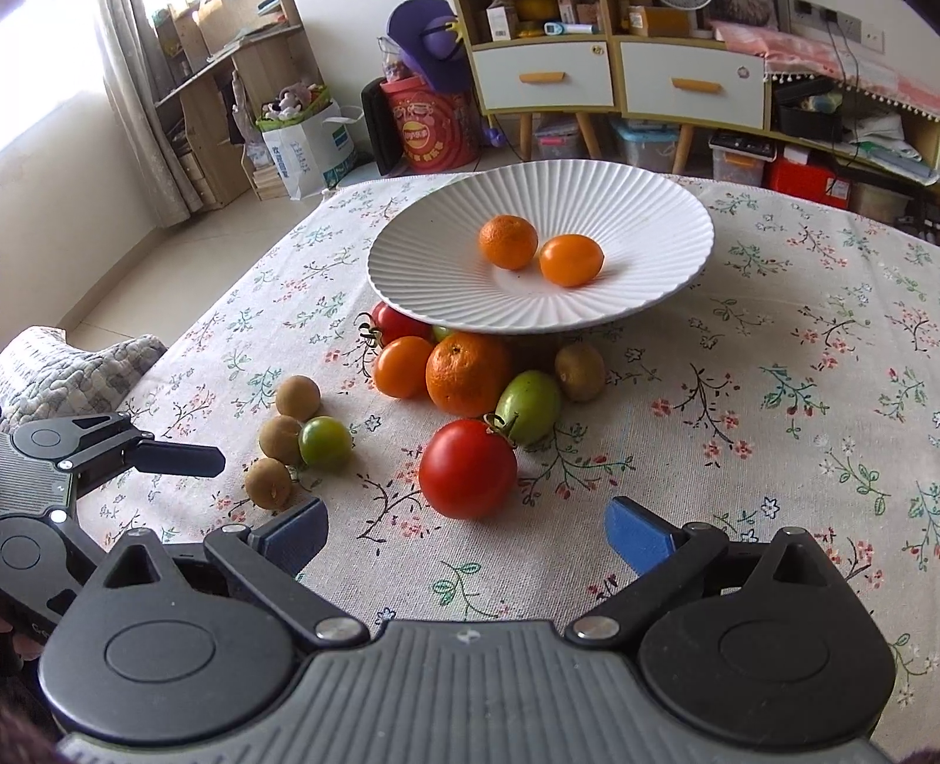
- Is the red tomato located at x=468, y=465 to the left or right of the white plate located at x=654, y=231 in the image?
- Left.
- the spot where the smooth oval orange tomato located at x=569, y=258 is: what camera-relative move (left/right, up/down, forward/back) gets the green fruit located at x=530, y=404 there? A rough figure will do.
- Right: 3 centimeters, up: 8 centimeters, forward: 5 centimeters.
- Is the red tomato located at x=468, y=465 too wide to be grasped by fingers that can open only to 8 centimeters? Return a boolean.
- False
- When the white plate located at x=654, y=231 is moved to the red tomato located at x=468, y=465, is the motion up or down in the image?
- Down.
